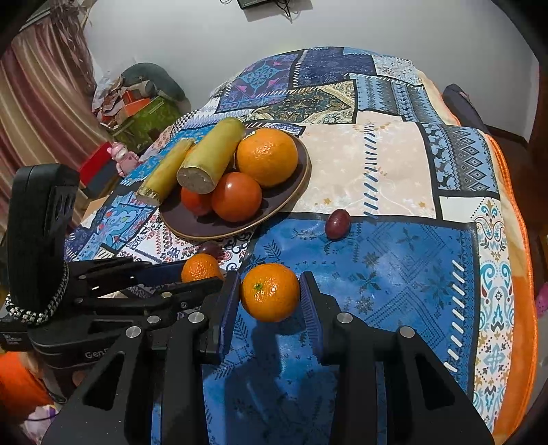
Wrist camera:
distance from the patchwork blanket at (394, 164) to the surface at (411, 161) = 0.8 inches
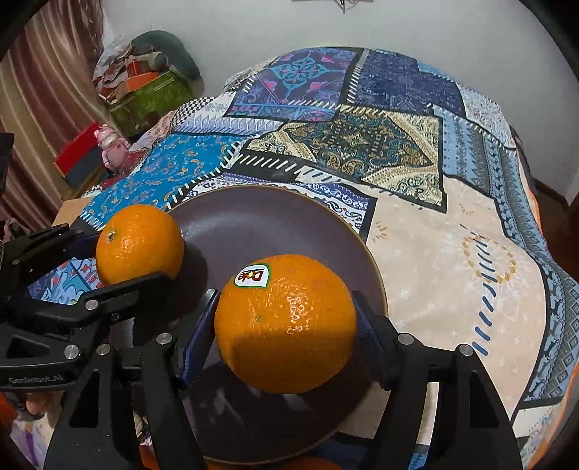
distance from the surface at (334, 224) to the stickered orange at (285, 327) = 3.7 inches
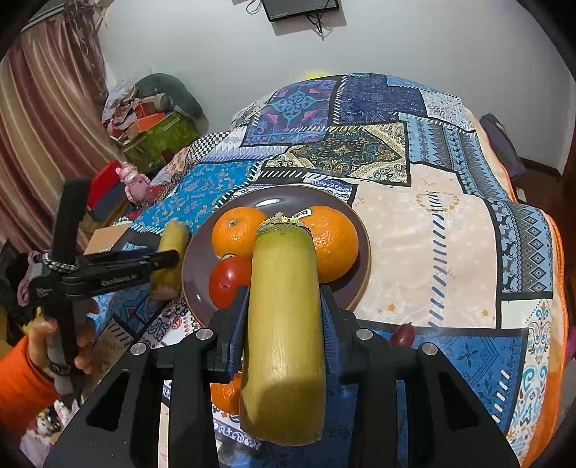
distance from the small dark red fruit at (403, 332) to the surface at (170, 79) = 70.6 inches
